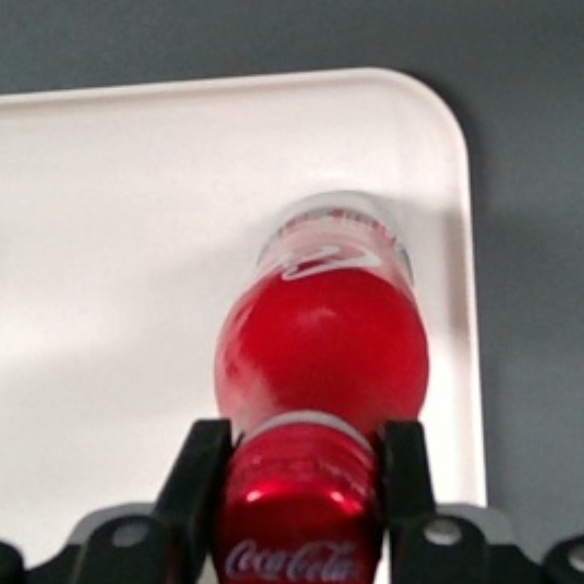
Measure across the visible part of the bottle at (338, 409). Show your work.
Physical span ≈ 4.1 cm
Edge pixels: (219, 408), (416, 411)
Apparent span = sqrt((416 - 219)^2 + (411 - 408)^2) = 197 px
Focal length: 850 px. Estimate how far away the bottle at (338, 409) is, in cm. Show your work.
Distance = focal length * physical span / apparent span = 850 * 4.1 / 197 = 17.7 cm
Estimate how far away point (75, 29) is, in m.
0.31
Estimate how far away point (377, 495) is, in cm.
12.8
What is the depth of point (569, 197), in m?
0.31
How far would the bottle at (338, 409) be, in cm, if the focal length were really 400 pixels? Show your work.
Distance = focal length * physical span / apparent span = 400 * 4.1 / 197 = 8.3 cm
